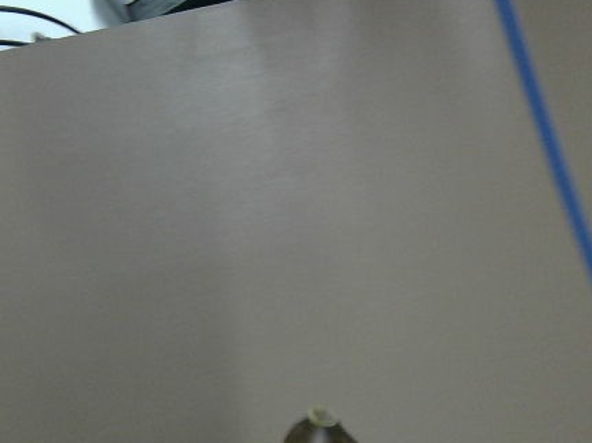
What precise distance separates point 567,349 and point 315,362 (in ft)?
0.466

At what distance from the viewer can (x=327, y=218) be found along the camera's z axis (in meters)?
0.373

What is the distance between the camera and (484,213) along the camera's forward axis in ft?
1.238

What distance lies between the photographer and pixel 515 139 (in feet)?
1.273

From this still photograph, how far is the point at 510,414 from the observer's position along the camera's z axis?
1.156 ft

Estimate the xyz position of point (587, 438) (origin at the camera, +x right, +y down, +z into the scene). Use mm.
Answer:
(159, 119, 351)

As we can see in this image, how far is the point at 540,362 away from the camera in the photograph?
0.359 metres

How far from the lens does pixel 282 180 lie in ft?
1.236

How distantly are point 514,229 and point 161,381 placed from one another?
0.221 metres

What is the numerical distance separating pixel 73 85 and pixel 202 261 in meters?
0.136

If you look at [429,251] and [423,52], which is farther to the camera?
[423,52]

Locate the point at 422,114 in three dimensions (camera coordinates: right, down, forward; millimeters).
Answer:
(76, -64, 389)

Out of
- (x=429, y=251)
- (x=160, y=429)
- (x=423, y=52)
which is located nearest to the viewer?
(x=160, y=429)

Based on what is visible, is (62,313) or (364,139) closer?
(62,313)

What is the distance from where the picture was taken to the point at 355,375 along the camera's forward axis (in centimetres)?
35.4

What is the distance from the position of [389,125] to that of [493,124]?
6.3 centimetres

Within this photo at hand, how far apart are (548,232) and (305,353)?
0.158 m

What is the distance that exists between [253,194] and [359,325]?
98 millimetres

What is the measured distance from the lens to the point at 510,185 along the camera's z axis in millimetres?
381

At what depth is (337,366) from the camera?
354 millimetres

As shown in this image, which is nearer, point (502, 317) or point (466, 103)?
point (502, 317)

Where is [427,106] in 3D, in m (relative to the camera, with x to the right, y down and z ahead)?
(0.079, -0.070, 0.391)

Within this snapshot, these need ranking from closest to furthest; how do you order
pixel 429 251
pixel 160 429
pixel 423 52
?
pixel 160 429 → pixel 429 251 → pixel 423 52
